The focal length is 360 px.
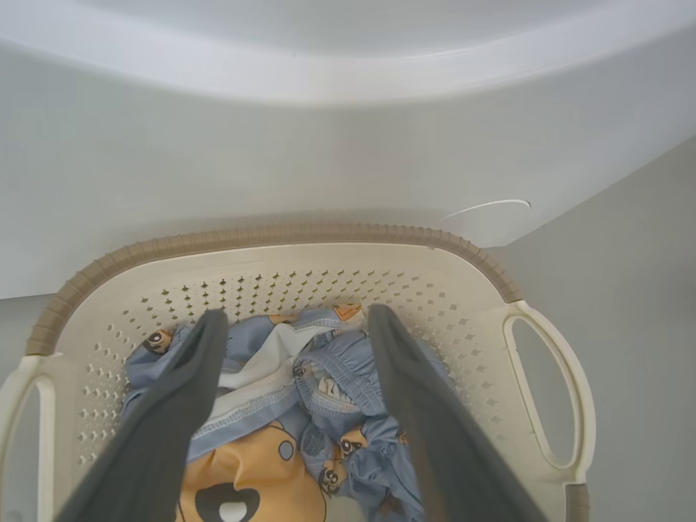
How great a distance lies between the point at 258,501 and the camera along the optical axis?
21.4cm

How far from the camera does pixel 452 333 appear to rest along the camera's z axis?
295mm

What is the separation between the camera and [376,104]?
156 millimetres

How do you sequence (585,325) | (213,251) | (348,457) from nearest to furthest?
1. (213,251)
2. (348,457)
3. (585,325)

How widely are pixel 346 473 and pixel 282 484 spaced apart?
62 millimetres

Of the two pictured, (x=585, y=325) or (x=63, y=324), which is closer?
(x=63, y=324)

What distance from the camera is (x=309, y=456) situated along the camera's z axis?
259 mm

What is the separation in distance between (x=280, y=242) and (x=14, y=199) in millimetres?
136

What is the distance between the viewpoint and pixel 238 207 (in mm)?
201

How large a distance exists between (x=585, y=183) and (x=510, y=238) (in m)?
0.117

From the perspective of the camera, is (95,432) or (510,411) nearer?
(95,432)

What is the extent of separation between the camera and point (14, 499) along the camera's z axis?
0.425ft

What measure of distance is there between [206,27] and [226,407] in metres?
0.217

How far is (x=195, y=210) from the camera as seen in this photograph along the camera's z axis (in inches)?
7.54

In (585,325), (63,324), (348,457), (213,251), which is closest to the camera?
(63,324)

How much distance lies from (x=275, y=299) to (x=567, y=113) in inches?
8.69

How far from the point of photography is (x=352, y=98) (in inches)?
5.95

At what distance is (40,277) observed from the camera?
21.8cm

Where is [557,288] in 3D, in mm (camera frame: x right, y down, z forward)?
(251, 32, 465)

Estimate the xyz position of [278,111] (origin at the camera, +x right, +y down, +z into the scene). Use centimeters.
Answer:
(-2.8, -6.0, 14.2)

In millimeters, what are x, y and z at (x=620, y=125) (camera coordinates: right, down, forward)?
(162, -81, 226)

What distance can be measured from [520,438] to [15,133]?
31.1 cm
